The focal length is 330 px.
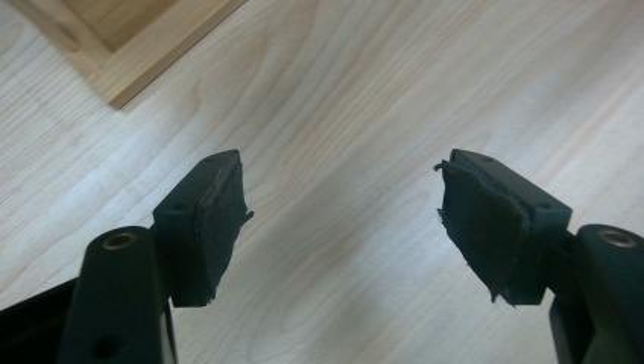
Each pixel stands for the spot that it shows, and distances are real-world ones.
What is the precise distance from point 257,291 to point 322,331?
3.9 centimetres

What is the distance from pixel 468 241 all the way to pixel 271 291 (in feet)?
0.35

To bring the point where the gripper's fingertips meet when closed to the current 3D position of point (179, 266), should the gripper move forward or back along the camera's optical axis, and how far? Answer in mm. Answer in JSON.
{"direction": "back", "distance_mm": 33}

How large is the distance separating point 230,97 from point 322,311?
0.12m

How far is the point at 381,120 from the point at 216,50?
101 mm

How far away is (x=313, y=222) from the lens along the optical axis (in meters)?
0.17

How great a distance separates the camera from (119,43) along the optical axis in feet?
0.59

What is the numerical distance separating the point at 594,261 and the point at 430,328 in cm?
12.5

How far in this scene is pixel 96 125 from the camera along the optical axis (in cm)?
17.8

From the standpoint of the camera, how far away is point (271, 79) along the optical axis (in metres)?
0.18

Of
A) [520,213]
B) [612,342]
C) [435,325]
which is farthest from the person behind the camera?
[435,325]

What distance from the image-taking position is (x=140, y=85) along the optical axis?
17.8cm

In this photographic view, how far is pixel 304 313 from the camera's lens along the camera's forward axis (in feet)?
0.55

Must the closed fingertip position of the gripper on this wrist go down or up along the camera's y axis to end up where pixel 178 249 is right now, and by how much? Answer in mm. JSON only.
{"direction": "down", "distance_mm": 20}

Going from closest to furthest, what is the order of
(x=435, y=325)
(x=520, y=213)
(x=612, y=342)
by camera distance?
(x=612, y=342) < (x=520, y=213) < (x=435, y=325)

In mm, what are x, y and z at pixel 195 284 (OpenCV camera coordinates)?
(-30, 24, 76)

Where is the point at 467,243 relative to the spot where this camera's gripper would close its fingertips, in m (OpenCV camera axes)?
(0.038, 0.023, -0.011)

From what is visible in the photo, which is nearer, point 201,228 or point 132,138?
point 201,228

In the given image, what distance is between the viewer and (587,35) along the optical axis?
19.4cm

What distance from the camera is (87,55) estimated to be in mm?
174

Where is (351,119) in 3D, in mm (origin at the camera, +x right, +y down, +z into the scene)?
(16, -35, 183)

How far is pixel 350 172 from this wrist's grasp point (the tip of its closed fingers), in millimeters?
72

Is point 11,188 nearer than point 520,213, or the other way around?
point 520,213

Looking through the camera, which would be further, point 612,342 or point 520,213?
point 520,213

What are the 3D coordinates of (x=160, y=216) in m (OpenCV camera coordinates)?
(-0.035, 0.007, 0.072)

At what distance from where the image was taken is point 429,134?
0.18 metres

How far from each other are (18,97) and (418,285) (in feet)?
0.78
